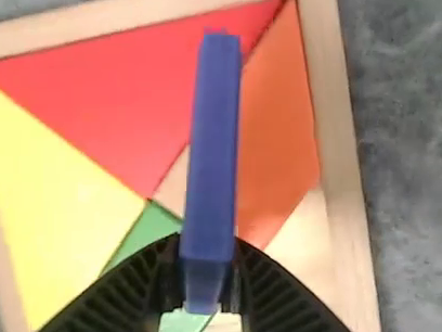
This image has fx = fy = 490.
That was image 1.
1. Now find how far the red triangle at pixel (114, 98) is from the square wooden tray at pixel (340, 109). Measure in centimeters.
Approx. 6.9 cm
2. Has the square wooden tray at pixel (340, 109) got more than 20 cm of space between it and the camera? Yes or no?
No
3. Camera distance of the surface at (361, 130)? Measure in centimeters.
Approx. 14.8 cm
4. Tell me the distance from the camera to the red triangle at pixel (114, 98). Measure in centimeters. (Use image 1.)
Approx. 15.3 cm
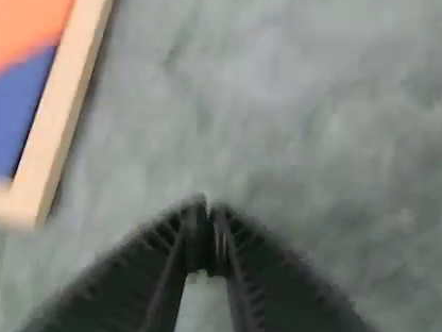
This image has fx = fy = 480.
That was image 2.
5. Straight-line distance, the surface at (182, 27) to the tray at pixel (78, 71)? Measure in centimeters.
Approx. 4.1 cm
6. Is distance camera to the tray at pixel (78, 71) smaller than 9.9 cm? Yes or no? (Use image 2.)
No
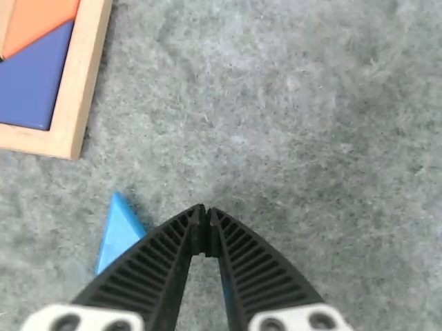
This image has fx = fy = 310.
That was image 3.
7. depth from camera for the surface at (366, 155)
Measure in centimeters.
Approx. 14.3 cm
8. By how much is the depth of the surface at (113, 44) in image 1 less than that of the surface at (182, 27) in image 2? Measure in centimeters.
2.4 cm
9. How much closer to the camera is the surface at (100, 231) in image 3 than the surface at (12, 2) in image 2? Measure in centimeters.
2.5 cm
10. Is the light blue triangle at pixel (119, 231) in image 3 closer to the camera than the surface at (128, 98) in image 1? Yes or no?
Yes
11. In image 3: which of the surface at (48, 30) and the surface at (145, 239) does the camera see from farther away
The surface at (48, 30)
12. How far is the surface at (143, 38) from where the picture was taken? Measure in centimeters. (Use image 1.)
Approx. 14.8 cm
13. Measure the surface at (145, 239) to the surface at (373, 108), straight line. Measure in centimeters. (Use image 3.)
Approx. 11.6 cm
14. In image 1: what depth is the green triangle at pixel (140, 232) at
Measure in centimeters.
Approx. 15.8 cm
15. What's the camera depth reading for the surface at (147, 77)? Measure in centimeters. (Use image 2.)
Approx. 17.0 cm
